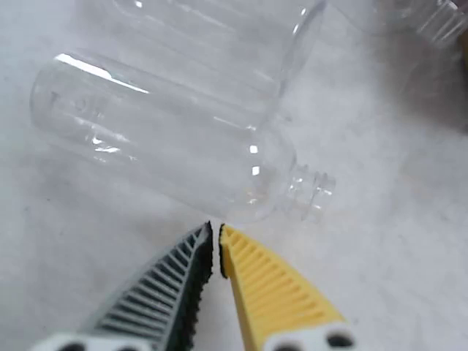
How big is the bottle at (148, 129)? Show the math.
Actual span ≈ 14.7 cm
Edge pixels: (36, 82), (324, 203)
Apparent span = √((324 - 36)² + (203 - 82)²) = 312 px
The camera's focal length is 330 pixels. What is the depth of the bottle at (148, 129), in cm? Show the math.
Distance = focal length · actual span / apparent span = 330 · 14.7 / 312 = 15.5 cm
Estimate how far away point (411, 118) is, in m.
0.138
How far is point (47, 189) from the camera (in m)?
0.153
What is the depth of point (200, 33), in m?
0.154
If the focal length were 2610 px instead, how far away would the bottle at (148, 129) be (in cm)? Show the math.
Distance = focal length · actual span / apparent span = 2610 · 14.7 / 312 = 123.0 cm
